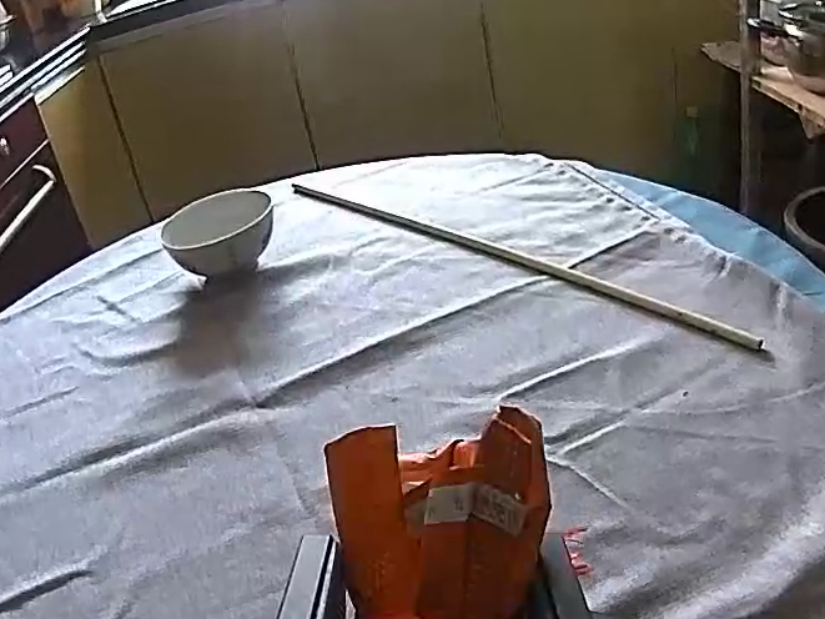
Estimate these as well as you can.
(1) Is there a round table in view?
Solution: yes
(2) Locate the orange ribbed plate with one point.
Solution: no orange ribbed plate in view
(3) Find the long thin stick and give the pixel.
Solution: <526, 260>
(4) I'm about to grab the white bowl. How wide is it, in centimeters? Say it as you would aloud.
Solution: ten centimetres
